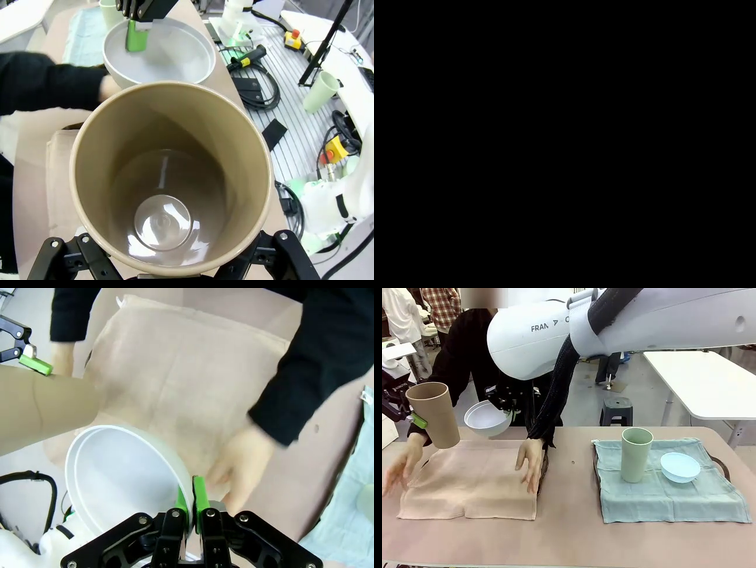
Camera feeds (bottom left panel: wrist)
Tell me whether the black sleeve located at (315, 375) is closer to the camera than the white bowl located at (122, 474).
no

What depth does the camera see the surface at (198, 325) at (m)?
about 0.397 m

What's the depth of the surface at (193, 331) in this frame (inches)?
about 15.7 in

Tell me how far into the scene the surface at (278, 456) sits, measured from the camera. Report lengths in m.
about 0.376 m

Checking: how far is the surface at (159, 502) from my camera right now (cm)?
about 16.6 cm

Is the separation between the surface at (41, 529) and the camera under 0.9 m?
no

